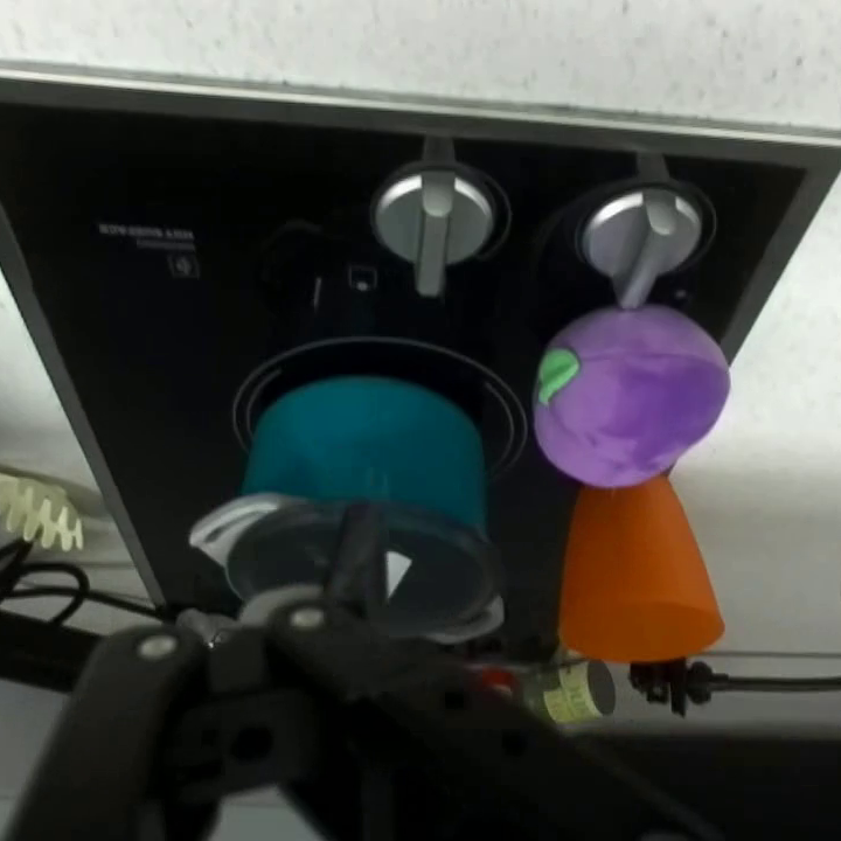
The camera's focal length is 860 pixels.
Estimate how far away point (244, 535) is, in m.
0.333
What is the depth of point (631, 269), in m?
0.312
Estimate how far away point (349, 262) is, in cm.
33.1
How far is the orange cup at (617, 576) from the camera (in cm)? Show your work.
Physical size ≈ 7.0 cm
Endpoints: (562, 586), (704, 561)
Apparent size = √((704 − 562)² + (586 − 561)²) = 144 px
Depth = focal length × physical size ÷ apparent size = 860 × 7.0 ÷ 144 = 41.8 cm
